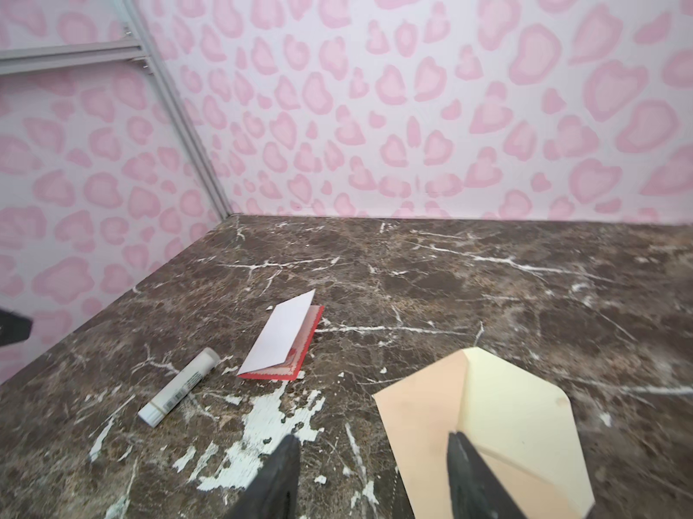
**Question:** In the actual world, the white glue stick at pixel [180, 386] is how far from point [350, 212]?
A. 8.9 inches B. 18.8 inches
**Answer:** B

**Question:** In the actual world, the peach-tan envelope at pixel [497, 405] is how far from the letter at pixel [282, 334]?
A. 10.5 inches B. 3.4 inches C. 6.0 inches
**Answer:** A

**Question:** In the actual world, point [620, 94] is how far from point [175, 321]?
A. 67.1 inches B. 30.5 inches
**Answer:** B

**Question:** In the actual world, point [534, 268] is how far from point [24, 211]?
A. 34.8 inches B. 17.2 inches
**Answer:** A

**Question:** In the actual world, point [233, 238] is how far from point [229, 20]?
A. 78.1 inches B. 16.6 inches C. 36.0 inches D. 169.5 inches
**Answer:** B

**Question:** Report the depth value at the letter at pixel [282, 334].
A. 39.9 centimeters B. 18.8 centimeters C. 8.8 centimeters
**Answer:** A

